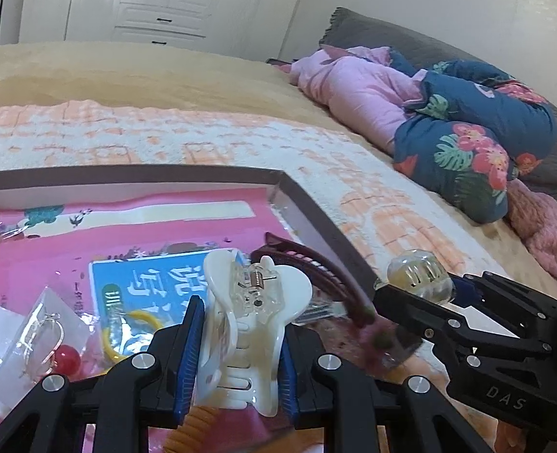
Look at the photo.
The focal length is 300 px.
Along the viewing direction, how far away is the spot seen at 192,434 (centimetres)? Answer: Roughly 11.2 centimeters.
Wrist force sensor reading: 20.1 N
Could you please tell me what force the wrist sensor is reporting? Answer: 20.1 N
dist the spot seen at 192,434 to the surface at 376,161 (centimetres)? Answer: Roughly 63.6 centimeters.
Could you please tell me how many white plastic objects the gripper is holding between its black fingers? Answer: One
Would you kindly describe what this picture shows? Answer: A black robotic gripper holds a white plastic object over a dark-rimmed bin of assorted items on a bed, with floral bedding and pillows in the background.
